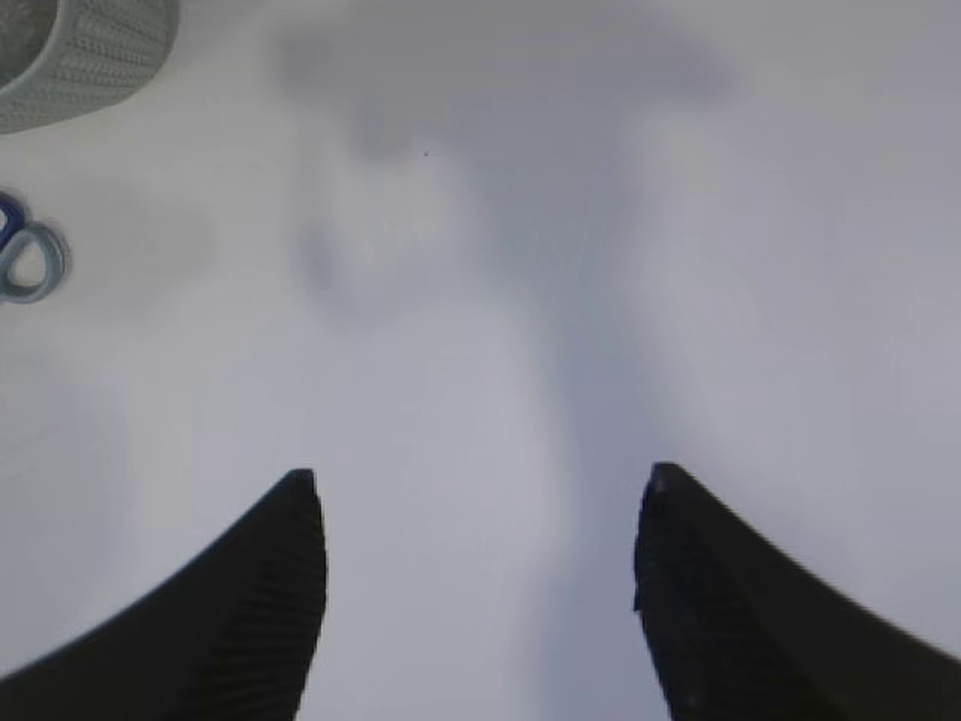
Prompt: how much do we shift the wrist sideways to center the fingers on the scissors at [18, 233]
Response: left: 19.0 cm

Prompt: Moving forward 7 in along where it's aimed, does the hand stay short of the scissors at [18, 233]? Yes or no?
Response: yes

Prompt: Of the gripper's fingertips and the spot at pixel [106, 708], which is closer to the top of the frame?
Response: the gripper's fingertips

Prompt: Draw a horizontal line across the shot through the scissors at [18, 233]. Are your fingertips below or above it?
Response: below

